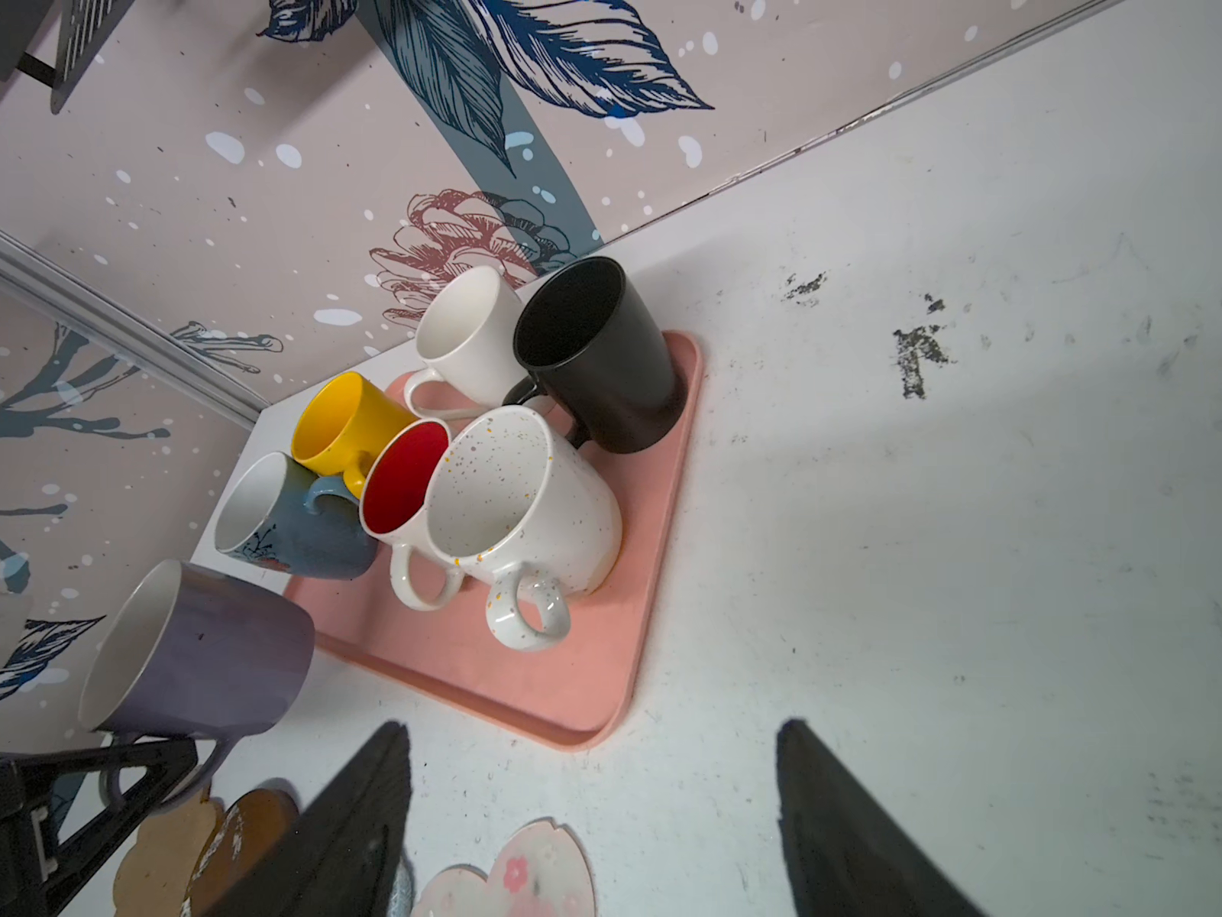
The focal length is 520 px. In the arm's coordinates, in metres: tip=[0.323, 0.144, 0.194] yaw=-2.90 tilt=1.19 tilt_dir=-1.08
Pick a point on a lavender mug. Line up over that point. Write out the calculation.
Lavender mug: at (203, 651)
Where the gripper would land: (811, 814)
Offset right in the image ≈ -0.273 m
Offset up in the image ≈ 0.075 m
Image right, in the arm's axes = (cos(yaw), sin(yaw)) = (cos(-2.90), sin(-2.90)) = (-0.971, -0.239)
Image up, in the arm's axes = (-sin(yaw), cos(yaw)) = (0.239, -0.971)
Move = offset right × image right + offset up × image up = -0.273 × (-0.971, -0.239) + 0.075 × (0.239, -0.971) = (0.283, -0.008) m
Goal = tip + move = (0.323, 0.144) + (0.283, -0.008) = (0.606, 0.136) m
Length of the move = √(0.283² + (-0.008)²) = 0.283 m
Lined up to begin with (within 0.02 m)? 0.283 ≥ 0.02, so no
